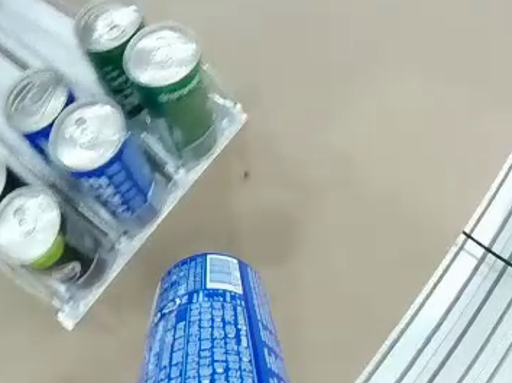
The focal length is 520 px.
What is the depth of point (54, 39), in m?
0.514
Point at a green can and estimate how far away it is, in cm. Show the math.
Pixel: (164, 52)
Edges: (146, 108), (204, 75)
Size in the image = sqrt((204 - 146)**2 + (108 - 75)**2) = 67 px
Real size ~ 4.8 cm
Distance = focal length * real size / size in the image = 520 * 4.8 / 67 = 37.3 cm
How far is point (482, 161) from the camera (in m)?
0.447
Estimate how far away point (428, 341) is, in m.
0.545
